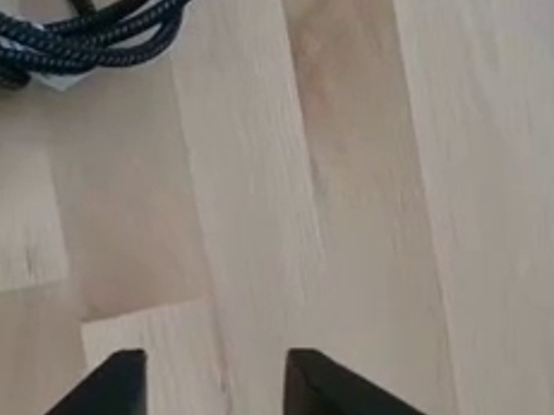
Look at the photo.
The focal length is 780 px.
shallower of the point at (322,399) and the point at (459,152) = point at (322,399)
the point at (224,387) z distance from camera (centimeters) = 26.4
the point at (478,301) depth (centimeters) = 32.1
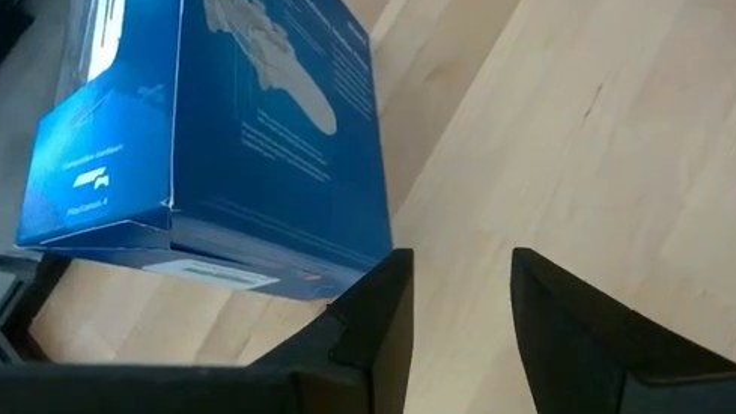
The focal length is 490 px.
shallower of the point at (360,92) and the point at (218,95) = point at (218,95)
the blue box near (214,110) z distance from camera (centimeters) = 18.2
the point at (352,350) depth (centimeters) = 6.4
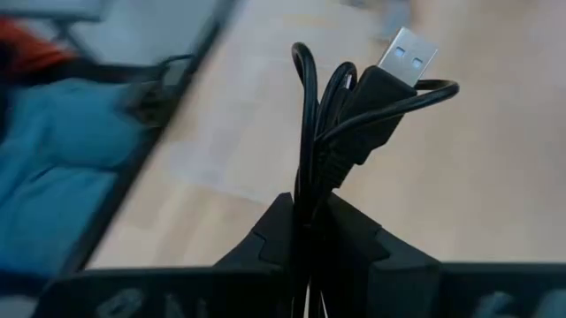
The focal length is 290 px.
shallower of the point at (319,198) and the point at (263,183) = point at (319,198)
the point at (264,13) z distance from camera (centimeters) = 40.7
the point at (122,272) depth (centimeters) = 3.4
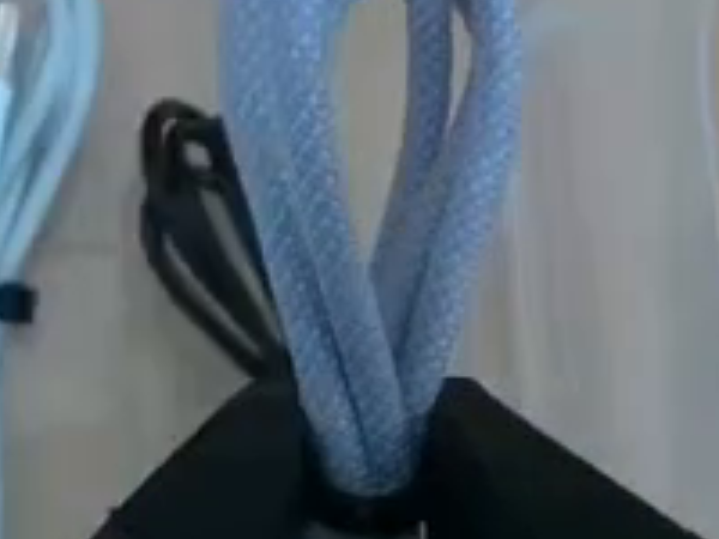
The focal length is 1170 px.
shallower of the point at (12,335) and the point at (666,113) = point at (12,335)
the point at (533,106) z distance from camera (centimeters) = 23.8
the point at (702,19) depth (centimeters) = 25.6
